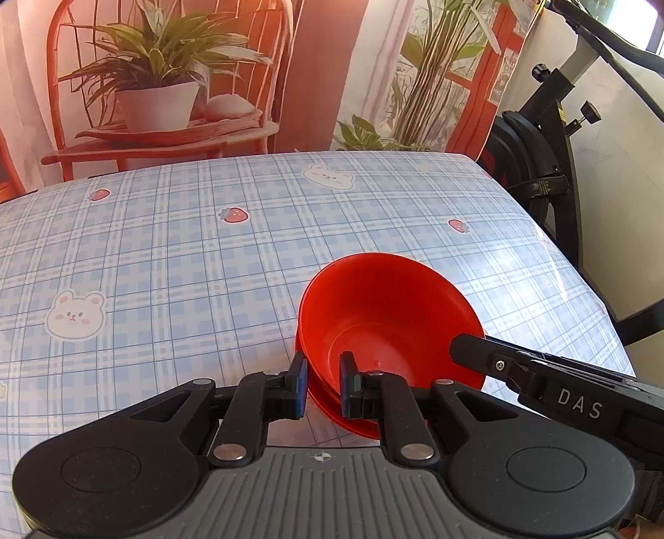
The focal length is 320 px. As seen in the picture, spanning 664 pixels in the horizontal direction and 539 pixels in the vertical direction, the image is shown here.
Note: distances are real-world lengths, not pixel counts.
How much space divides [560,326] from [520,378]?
0.231 metres

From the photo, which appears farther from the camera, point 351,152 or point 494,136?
point 494,136

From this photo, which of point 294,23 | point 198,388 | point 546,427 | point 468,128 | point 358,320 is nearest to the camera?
point 546,427

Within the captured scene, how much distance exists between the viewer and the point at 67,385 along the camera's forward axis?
0.158 meters

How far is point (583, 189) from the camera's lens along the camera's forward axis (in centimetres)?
72.7

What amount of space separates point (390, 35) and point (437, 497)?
1.919 feet

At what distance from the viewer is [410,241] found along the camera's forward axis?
32.5 cm

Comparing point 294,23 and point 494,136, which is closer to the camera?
point 294,23

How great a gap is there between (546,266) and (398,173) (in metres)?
0.242

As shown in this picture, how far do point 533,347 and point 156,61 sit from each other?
0.595 meters

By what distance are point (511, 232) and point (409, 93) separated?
0.337 metres

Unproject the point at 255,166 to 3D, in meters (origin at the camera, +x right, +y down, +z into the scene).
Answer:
(-0.092, -0.126, 0.366)

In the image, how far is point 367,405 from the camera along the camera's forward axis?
0.313 feet

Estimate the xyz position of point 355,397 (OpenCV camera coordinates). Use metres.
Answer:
(0.008, 0.041, 0.097)

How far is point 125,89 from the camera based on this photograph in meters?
0.340

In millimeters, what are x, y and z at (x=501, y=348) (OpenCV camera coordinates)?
(93, 42, 152)

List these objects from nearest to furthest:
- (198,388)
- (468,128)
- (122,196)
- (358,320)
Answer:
1. (198,388)
2. (358,320)
3. (122,196)
4. (468,128)

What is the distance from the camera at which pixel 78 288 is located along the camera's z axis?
0.210m

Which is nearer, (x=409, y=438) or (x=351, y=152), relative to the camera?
(x=409, y=438)

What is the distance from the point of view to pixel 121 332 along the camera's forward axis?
0.652ft

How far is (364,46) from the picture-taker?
0.432m

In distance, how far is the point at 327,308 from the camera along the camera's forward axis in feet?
0.593

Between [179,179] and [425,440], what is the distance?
358 millimetres
